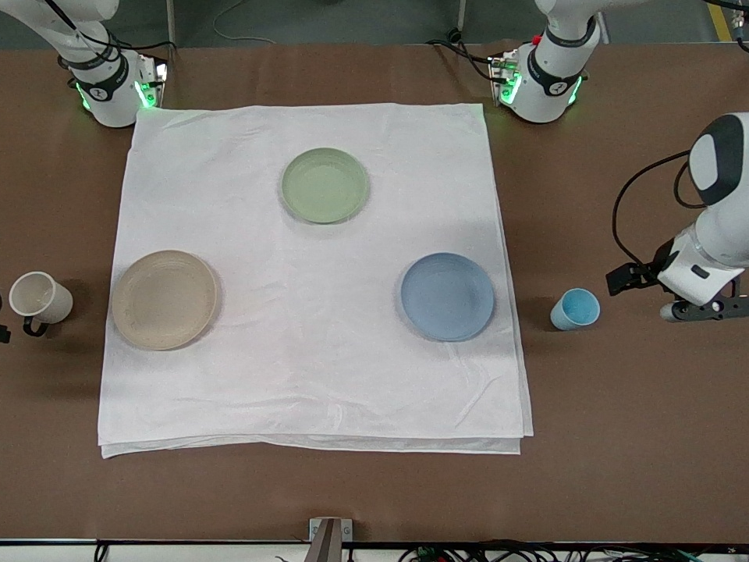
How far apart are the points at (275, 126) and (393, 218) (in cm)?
37.8
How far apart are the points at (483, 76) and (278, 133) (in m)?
0.548
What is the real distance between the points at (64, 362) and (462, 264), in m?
0.876
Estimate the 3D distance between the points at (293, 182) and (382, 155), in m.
0.226
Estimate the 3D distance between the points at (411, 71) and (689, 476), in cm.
109.2
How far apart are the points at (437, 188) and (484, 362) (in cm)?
42.2
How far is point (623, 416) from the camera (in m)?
1.028
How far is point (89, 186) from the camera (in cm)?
123.9
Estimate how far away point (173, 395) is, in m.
1.049
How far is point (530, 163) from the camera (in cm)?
123.7
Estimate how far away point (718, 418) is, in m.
1.017
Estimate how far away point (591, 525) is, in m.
0.958
